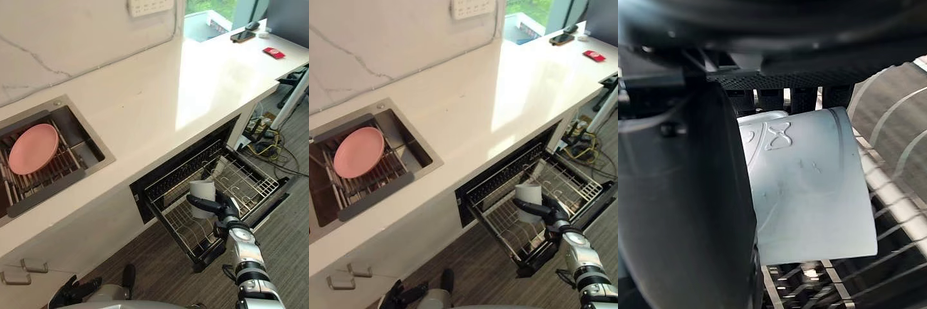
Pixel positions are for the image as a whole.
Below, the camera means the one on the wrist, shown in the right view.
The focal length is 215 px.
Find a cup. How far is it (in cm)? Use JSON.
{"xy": [806, 188], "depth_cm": 9.2}
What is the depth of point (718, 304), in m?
0.065
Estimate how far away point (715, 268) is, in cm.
6.1
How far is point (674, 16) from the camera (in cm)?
4.3
